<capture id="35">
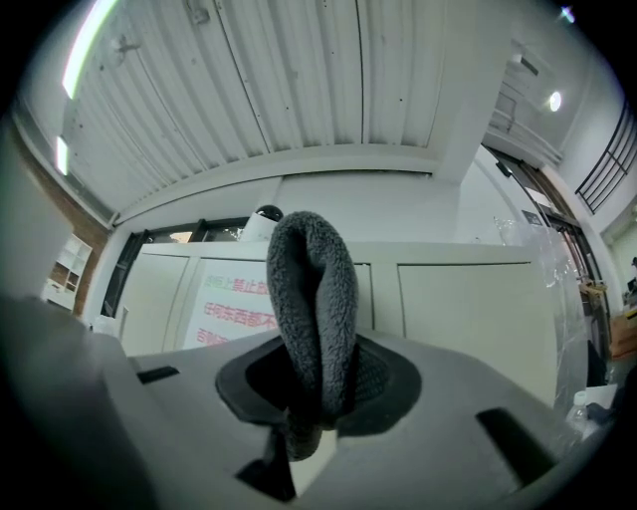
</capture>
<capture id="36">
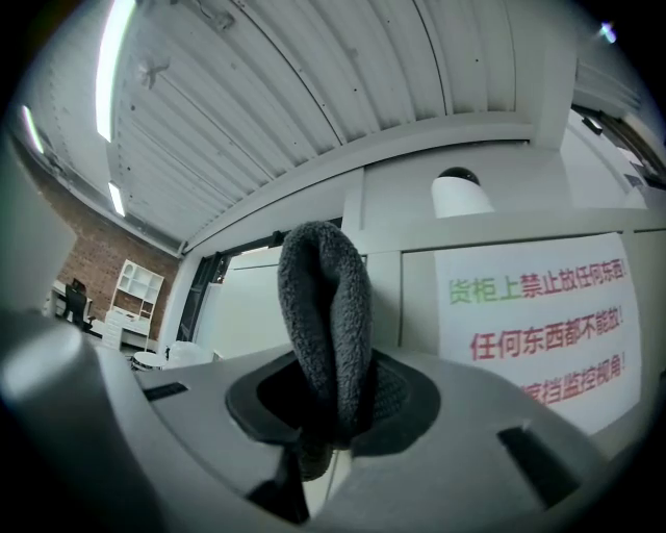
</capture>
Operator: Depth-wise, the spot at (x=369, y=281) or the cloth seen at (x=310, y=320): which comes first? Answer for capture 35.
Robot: The cloth seen at (x=310, y=320)
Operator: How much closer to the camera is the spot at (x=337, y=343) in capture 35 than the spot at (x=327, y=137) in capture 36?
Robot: 887 mm
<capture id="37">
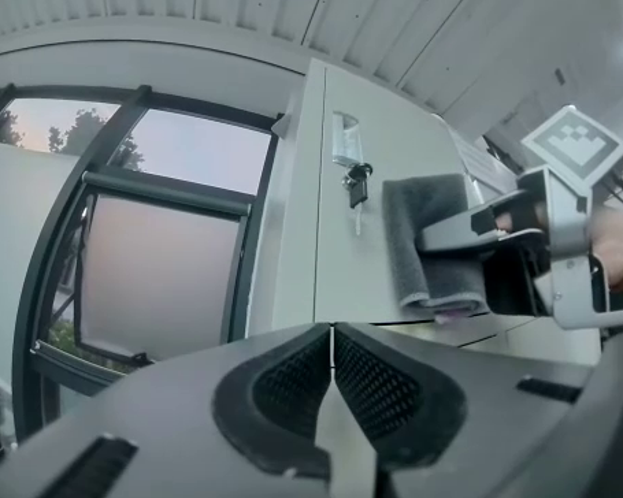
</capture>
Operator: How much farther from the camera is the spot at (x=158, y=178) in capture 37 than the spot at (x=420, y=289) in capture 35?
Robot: 660 mm
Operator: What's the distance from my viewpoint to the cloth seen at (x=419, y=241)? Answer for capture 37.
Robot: Approx. 175 mm
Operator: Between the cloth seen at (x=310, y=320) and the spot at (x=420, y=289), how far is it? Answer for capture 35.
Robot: Approx. 137 mm
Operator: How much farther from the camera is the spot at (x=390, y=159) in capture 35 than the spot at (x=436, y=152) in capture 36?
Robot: 134 mm
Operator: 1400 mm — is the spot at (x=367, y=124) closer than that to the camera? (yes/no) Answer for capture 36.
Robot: Yes
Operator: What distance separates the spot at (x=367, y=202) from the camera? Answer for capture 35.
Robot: Approx. 836 mm
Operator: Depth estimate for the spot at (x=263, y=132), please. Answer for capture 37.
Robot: Approx. 1198 mm
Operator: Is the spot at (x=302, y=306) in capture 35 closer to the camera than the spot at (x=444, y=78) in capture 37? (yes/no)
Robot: Yes
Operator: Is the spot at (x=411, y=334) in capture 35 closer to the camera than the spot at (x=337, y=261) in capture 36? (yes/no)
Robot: No
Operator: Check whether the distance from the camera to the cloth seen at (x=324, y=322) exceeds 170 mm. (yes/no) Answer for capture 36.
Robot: No
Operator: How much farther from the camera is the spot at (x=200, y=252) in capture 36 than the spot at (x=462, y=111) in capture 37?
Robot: 1679 mm
